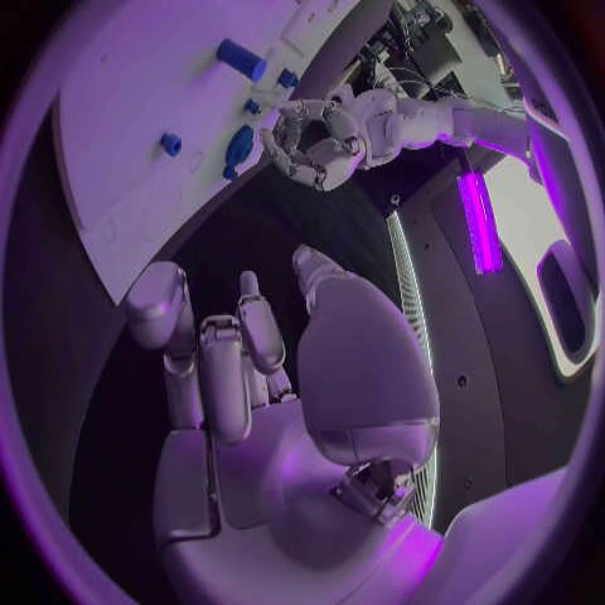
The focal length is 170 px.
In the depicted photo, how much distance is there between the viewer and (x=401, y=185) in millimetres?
2380

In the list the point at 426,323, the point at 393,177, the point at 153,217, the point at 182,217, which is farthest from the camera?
the point at 393,177

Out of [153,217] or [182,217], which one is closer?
[153,217]

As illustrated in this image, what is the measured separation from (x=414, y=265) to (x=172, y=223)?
260.7 cm

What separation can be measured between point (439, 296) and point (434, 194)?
4.768ft

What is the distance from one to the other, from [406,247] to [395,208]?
2.695 feet

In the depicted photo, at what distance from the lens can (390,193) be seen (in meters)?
2.499

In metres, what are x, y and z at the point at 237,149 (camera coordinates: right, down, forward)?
(-0.096, -0.189, 0.213)

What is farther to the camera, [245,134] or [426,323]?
[426,323]

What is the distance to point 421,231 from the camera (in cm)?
207.5

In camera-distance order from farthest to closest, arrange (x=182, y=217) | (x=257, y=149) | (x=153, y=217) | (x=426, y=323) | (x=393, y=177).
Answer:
(x=393, y=177) → (x=426, y=323) → (x=257, y=149) → (x=182, y=217) → (x=153, y=217)

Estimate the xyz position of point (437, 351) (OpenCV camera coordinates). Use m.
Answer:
(1.473, 0.423, 1.420)

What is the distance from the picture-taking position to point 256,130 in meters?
0.245

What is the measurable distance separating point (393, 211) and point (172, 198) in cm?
340.2

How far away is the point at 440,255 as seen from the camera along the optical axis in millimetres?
1706

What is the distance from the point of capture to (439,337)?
4.774ft

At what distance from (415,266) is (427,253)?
9.09 inches

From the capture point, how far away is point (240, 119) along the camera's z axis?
17.5 centimetres

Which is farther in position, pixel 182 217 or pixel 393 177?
pixel 393 177

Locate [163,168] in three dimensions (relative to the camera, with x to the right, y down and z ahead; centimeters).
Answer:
(-13.0, -10.2, 11.1)

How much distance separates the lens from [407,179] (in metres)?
2.286

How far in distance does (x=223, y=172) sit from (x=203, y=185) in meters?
0.051

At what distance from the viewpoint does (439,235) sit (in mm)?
1779
